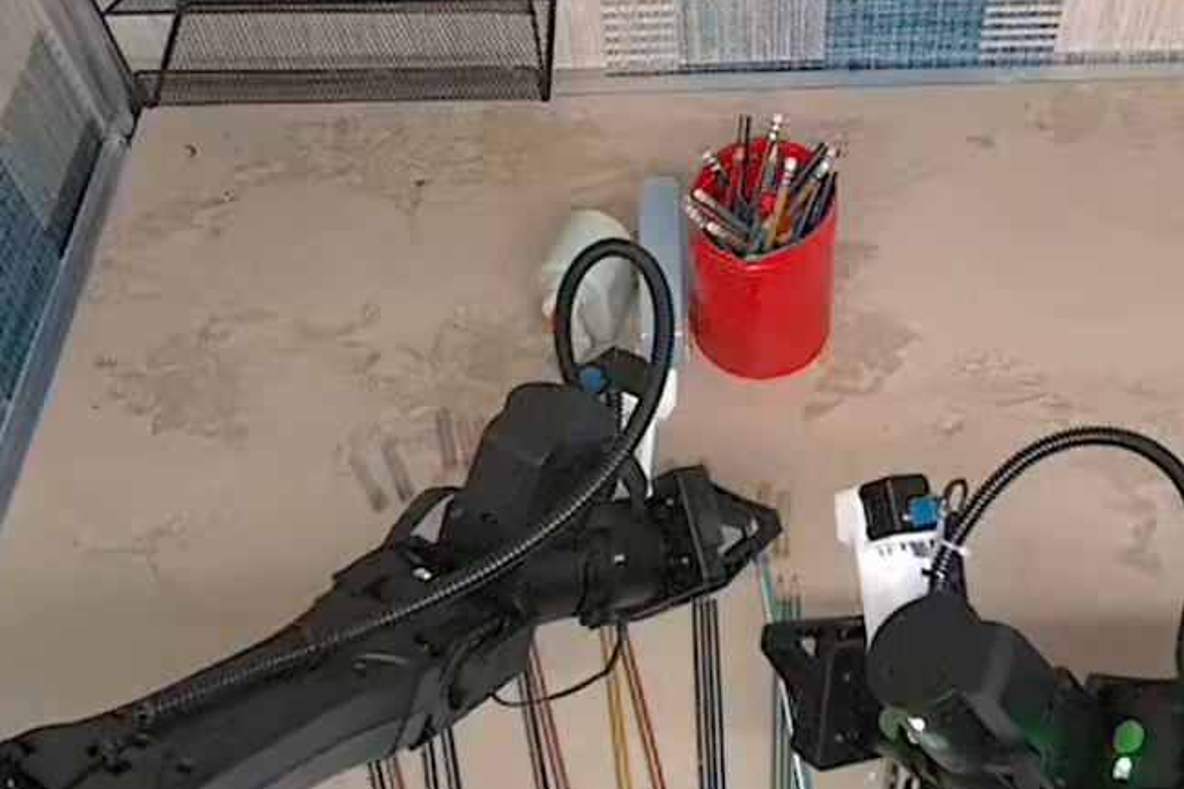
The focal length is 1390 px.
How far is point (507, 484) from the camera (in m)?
0.661
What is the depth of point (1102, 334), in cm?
105.9
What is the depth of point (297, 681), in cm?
55.2
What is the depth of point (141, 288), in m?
1.106
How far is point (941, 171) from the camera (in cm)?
116.5
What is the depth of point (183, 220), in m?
1.144
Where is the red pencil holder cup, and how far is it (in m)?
(762, 209), 0.964 m
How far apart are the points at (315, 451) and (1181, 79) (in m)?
0.801
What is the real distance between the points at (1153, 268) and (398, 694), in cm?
74.2
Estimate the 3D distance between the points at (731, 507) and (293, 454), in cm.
38.4
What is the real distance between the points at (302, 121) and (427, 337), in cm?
27.2
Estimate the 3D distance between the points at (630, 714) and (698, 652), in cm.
5.8
